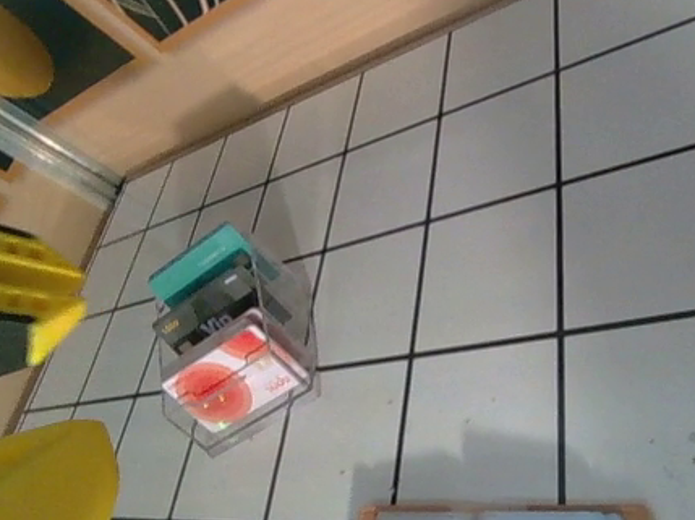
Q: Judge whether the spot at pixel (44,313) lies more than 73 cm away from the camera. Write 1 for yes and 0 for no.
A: 0
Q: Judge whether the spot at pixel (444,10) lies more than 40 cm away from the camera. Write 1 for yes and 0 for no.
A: 1
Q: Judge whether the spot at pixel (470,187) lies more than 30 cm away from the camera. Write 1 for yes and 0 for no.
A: 1
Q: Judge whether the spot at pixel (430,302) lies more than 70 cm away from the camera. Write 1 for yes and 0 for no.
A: 0
